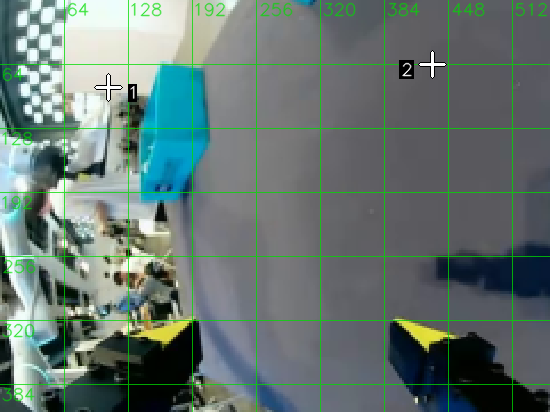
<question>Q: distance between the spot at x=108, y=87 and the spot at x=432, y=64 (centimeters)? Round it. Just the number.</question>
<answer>683</answer>
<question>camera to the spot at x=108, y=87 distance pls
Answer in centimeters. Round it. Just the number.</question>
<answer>489</answer>
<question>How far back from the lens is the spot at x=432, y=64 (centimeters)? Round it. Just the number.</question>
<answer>19</answer>
